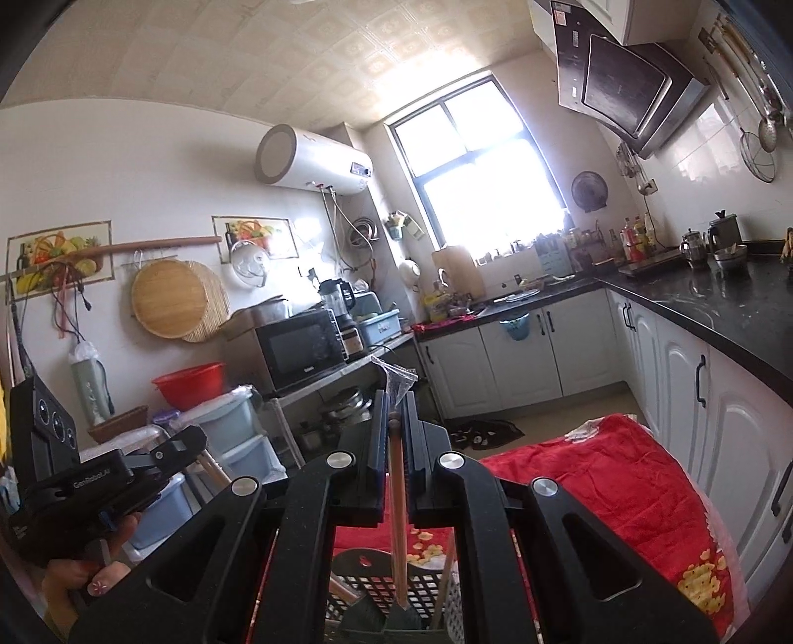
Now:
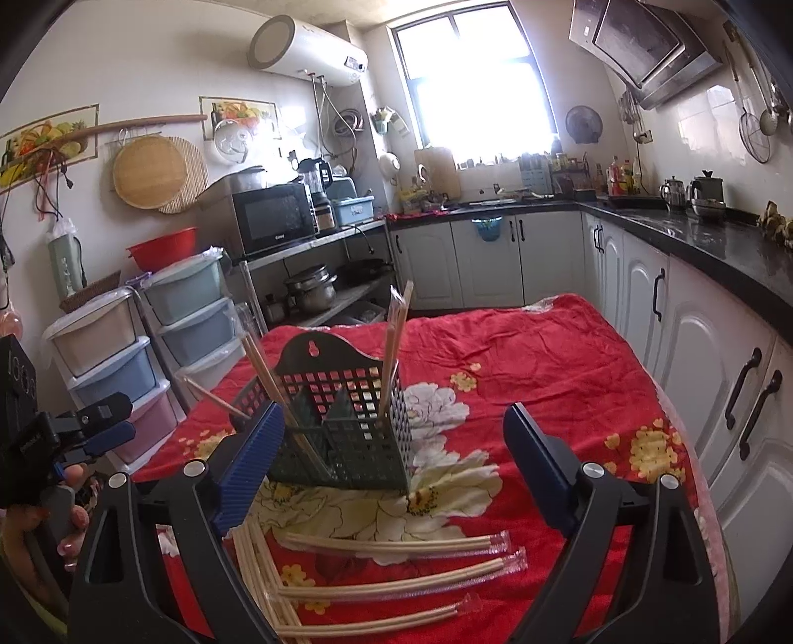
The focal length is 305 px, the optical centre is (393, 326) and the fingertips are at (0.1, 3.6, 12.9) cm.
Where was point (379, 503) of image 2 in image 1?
out of view
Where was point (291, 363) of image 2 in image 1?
[346, 569]
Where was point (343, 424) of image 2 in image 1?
[402, 633]
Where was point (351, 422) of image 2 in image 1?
[410, 632]
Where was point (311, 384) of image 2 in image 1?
[366, 583]
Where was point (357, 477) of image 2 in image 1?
out of view
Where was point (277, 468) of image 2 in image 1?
out of view
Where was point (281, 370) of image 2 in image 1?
[338, 570]
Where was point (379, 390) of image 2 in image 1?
[434, 593]
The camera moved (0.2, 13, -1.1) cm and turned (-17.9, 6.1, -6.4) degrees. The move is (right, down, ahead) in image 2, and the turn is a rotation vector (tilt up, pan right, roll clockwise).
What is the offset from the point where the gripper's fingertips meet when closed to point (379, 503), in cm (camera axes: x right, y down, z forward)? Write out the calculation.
Match in image 1: out of view, so can't triangulate
Depth by eye ≈ 25.8 cm
Right of the camera ≈ -1.4 cm
Down from the camera ≈ 17.1 cm
Offset = (right, down, depth) - fingertips = (-1.4, 17.1, 25.8) - (0.1, 3.6, 12.9) = (-1.5, 13.5, 12.9) cm
If I closed now, would that point be between the fingertips? no
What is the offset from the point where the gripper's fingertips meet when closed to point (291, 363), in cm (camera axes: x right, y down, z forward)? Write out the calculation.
Match in image 1: (346, 569)
Lens distortion: too large to triangulate
Depth by eye ≈ 32.7 cm
Right of the camera ≈ -11.4 cm
Down from the camera ≈ 4.2 cm
Offset = (right, down, depth) - fingertips = (-11.4, 4.2, 32.7) - (0.1, 3.6, 12.9) = (-11.5, 0.6, 19.8) cm
If I closed now, would that point be between the fingertips? no
